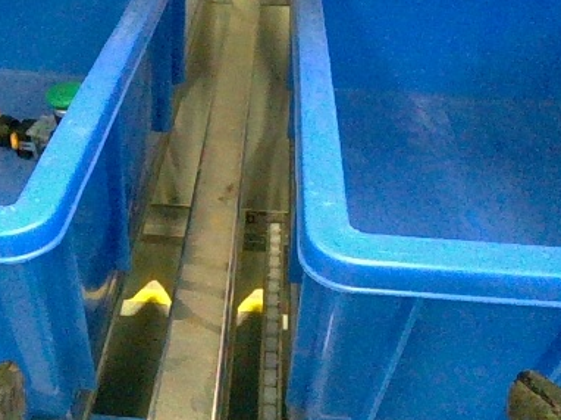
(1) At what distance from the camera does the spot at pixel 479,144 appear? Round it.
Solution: Somewhere near 62 cm.
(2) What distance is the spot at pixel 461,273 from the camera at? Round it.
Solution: It's roughly 21 cm from the lens.
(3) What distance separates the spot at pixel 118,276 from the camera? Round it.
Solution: Roughly 39 cm.
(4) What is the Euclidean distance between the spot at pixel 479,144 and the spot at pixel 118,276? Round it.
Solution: Approximately 40 cm.
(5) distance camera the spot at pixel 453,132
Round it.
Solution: I'd estimate 64 cm.
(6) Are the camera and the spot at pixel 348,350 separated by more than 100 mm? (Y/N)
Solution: Y
